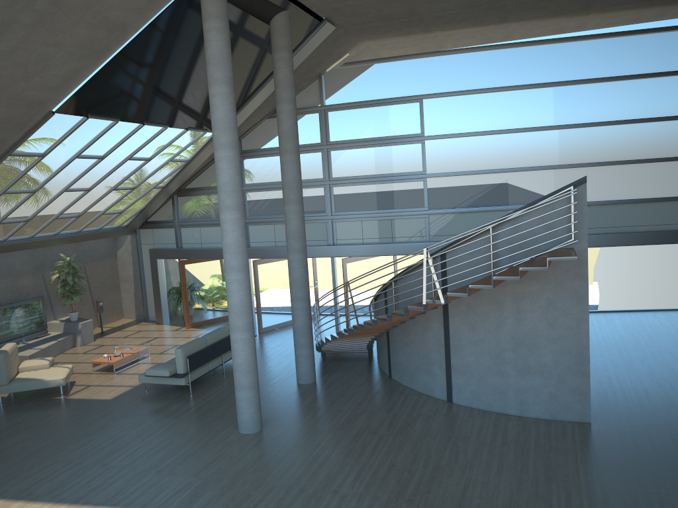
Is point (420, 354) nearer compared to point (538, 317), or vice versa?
point (538, 317)

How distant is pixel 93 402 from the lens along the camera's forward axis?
36.2ft

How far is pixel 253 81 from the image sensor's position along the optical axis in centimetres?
1262

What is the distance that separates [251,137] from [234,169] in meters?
7.08

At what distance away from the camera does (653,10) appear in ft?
42.4

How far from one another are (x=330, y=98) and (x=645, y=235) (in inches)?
315

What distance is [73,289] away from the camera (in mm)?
15726

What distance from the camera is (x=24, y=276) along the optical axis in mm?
15284

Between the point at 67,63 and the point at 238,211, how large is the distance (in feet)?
10.8

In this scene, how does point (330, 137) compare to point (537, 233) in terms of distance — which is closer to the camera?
point (537, 233)

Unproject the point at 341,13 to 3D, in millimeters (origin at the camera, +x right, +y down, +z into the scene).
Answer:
(59, -4753, 11595)

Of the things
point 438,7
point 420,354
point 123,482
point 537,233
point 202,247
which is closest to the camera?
point 123,482

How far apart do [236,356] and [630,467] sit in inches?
220

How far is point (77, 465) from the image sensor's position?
841cm

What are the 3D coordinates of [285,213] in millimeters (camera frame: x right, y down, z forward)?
(-999, -763, 11006)

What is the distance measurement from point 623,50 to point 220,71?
9407 millimetres

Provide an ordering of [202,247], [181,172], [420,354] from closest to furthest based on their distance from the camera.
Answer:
[420,354] → [181,172] → [202,247]

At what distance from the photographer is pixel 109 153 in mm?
12007

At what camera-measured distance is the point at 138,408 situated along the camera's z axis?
10.6m

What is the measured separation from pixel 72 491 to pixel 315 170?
9.43m

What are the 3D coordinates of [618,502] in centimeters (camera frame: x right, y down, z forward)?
(312, 278, 657)

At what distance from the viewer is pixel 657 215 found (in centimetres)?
1329

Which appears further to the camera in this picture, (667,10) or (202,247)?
(202,247)
